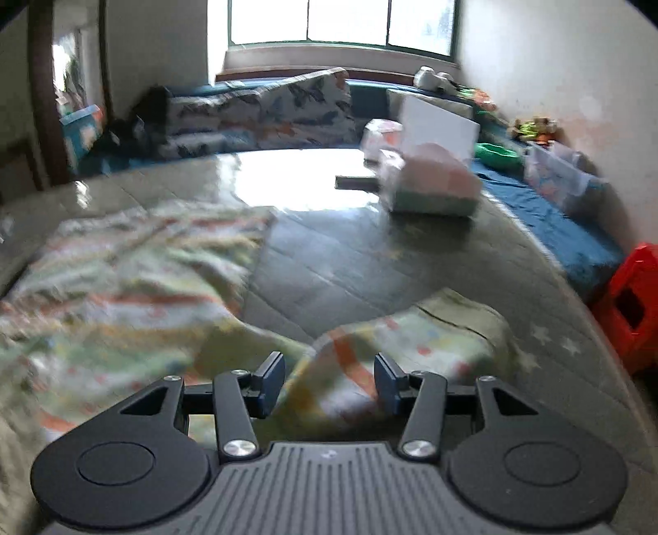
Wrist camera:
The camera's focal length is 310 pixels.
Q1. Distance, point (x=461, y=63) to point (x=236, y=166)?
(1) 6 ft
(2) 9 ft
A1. 2

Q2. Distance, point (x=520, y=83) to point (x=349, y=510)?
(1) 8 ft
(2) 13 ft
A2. 1

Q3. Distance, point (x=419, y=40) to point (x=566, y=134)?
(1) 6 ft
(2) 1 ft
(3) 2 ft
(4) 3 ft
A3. 1

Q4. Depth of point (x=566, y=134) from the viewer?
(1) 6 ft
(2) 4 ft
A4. 2

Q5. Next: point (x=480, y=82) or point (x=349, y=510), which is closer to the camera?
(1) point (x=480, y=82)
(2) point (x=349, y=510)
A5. 2

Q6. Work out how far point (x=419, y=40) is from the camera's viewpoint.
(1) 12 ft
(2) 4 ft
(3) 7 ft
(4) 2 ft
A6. 3

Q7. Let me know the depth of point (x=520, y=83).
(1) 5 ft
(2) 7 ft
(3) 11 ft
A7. 1

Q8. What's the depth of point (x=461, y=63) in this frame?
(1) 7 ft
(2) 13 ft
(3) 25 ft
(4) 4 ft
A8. 1

